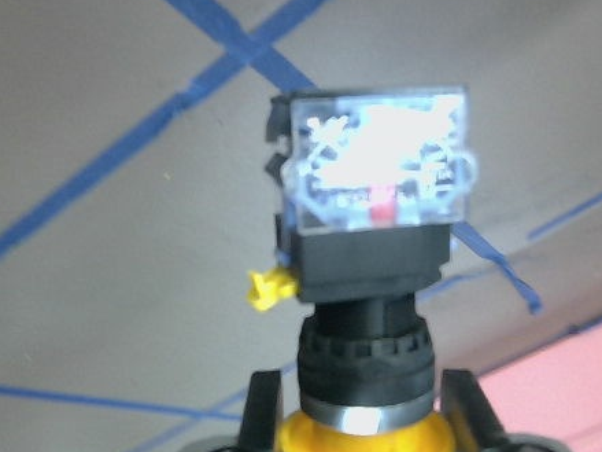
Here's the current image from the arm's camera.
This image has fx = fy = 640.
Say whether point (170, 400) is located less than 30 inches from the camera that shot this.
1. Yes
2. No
1.
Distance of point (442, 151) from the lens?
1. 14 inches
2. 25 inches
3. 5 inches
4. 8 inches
3.
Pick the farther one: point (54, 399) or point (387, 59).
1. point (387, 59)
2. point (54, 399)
2.
